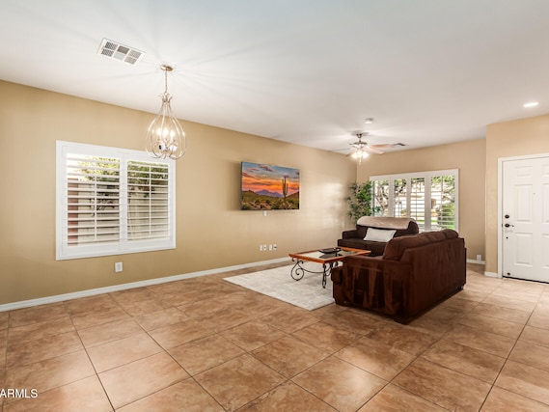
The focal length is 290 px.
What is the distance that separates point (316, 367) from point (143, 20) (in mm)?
3074

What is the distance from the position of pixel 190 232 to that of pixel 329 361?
350 centimetres

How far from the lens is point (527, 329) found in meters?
2.96

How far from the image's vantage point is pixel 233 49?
9.22ft

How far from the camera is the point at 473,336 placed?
282 centimetres

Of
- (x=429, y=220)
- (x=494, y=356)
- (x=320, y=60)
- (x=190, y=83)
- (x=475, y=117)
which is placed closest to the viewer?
(x=494, y=356)

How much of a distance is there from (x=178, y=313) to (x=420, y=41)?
12.3 ft

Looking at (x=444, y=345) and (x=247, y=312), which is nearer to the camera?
(x=444, y=345)

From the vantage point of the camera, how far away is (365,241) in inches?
251

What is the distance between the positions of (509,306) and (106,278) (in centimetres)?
541

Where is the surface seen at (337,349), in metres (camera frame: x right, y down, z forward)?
(0.55, 1.25, 2.55)

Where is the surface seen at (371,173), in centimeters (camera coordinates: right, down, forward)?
(274, -92, 822)

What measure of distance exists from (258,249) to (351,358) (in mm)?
3931

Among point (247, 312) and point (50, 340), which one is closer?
point (50, 340)

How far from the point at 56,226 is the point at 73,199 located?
403 millimetres

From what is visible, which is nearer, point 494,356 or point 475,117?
point 494,356

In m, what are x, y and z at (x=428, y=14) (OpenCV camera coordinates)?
(1.20, -1.48, 2.27)

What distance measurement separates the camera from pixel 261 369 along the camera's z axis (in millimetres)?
2276

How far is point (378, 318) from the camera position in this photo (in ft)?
10.7

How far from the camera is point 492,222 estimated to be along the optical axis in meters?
5.13

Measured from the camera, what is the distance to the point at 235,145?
19.1 feet

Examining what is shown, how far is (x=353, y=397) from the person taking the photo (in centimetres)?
192

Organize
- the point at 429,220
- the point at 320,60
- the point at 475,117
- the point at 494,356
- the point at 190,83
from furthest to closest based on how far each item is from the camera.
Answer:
the point at 429,220, the point at 475,117, the point at 190,83, the point at 320,60, the point at 494,356
